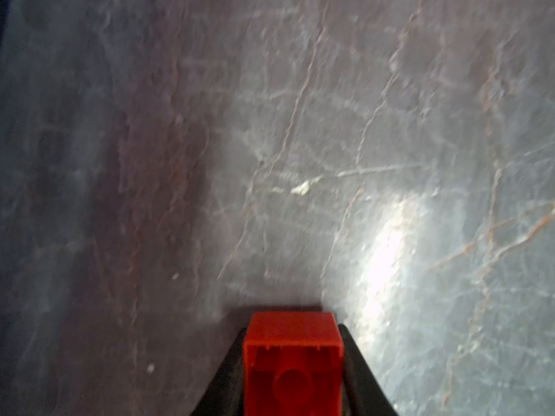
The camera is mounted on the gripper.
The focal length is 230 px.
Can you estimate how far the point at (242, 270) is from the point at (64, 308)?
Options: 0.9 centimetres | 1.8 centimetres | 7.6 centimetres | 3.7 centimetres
7.6 centimetres
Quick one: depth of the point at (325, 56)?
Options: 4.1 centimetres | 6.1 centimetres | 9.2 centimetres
9.2 centimetres
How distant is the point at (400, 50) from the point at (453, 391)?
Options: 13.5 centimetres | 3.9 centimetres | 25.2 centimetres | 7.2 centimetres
13.5 centimetres
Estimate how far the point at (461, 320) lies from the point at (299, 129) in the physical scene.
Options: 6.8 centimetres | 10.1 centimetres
10.1 centimetres
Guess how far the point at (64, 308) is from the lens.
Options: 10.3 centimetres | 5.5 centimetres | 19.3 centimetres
10.3 centimetres
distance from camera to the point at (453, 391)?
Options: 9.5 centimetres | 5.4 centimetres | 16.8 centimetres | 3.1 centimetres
9.5 centimetres
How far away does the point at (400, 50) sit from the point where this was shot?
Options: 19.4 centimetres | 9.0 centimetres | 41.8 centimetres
9.0 centimetres
